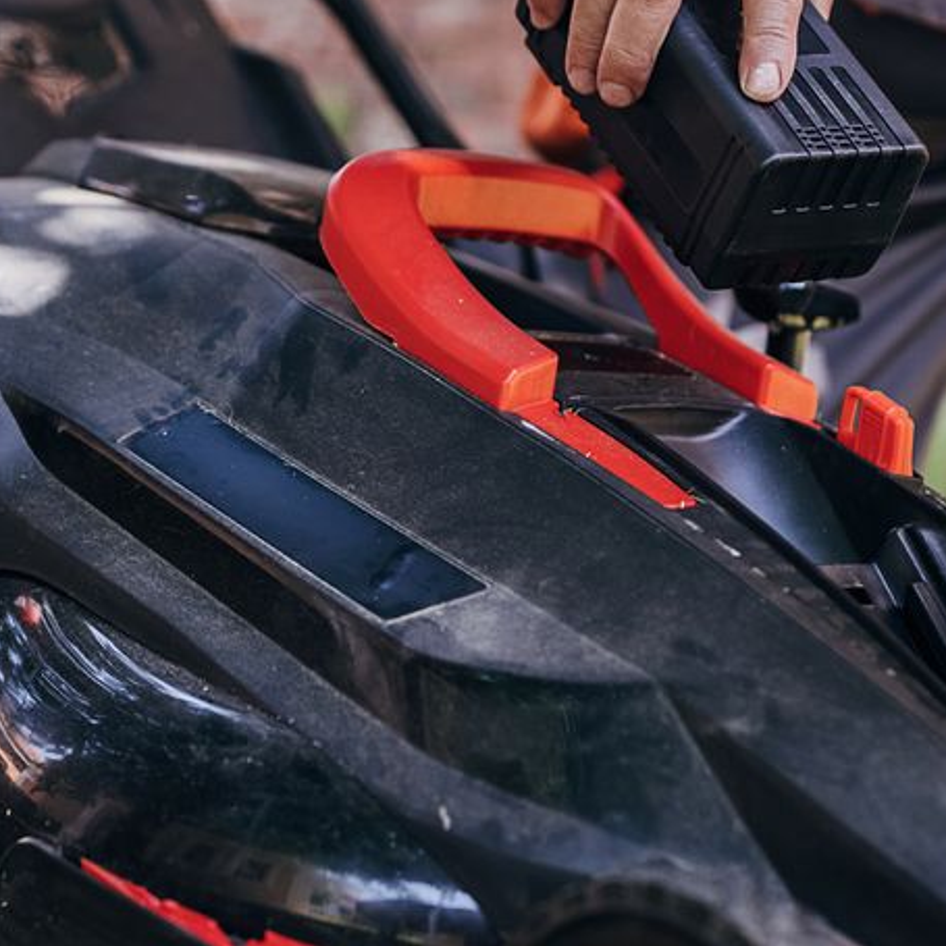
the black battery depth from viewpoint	1.5 metres
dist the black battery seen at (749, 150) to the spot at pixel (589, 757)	0.3 metres
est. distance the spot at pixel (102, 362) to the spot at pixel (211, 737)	0.2 metres
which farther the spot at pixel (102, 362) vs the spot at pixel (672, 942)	the spot at pixel (102, 362)
